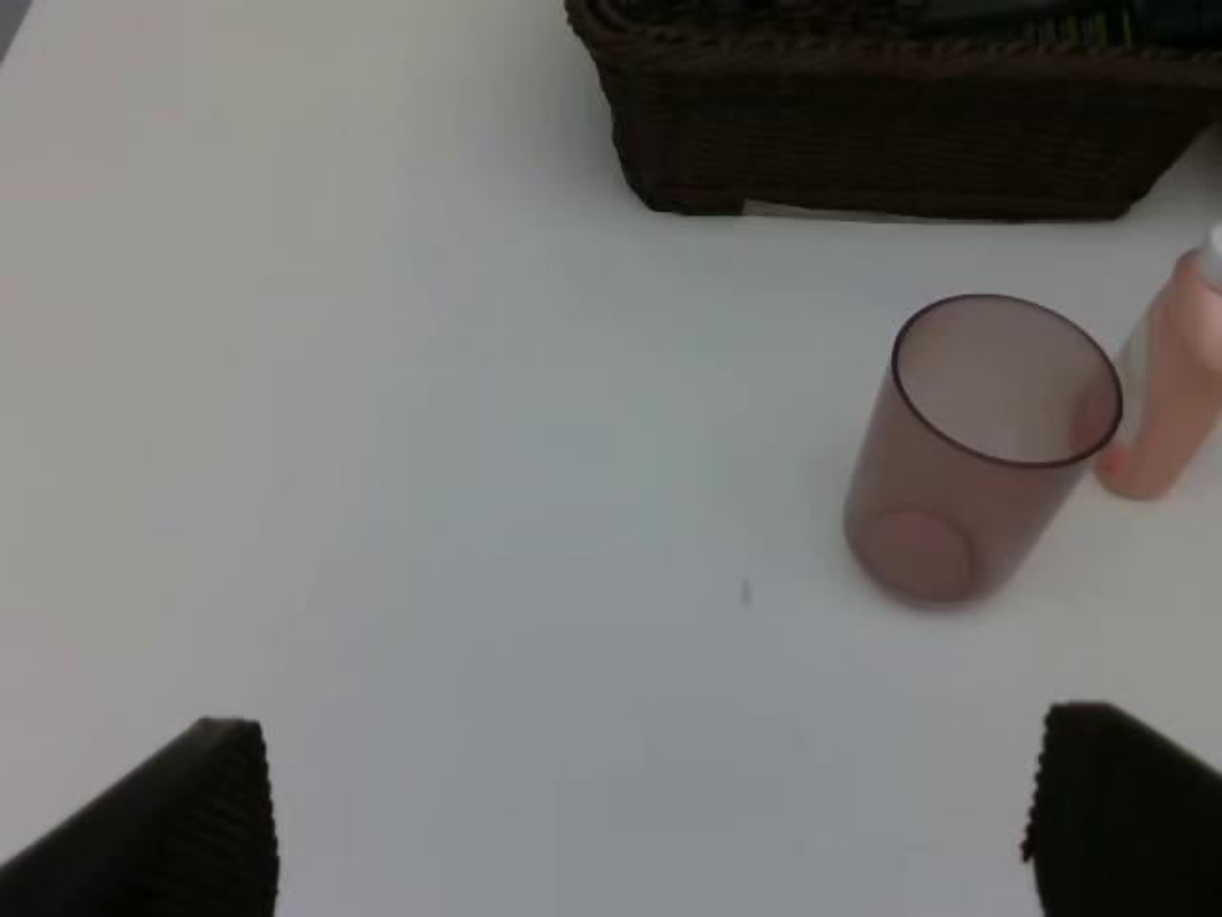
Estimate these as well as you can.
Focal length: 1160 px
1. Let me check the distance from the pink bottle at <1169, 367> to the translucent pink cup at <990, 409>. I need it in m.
0.071
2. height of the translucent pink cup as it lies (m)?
0.102
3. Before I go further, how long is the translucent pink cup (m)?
0.114
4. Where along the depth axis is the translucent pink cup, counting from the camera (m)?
0.416
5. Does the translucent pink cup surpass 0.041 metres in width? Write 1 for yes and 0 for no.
1
